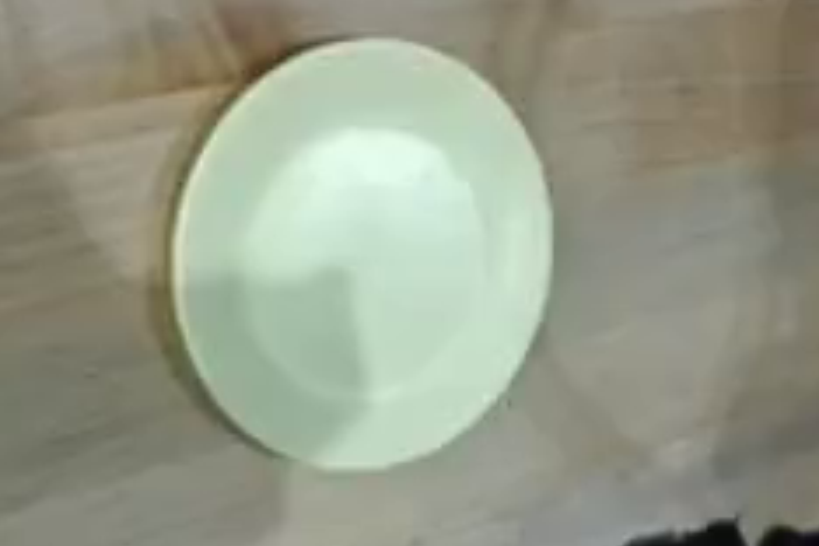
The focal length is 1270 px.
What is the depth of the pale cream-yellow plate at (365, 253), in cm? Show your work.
Actual size ~ 11.7 cm
Edges: (319, 470), (391, 39)
Apparent size = sqrt((391 - 319)**2 + (470 - 39)**2) = 437 px
Depth = focal length * actual size / apparent size = 1270 * 11.7 / 437 = 34.0 cm
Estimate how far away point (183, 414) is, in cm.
33.2
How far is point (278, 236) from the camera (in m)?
0.331
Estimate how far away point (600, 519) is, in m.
0.422
